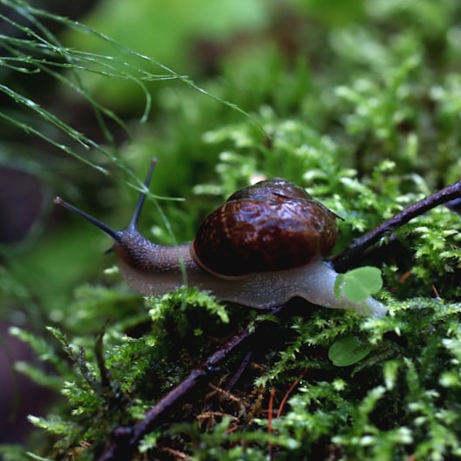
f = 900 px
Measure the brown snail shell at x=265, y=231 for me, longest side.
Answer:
19 mm.
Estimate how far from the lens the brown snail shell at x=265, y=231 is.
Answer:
114 mm.
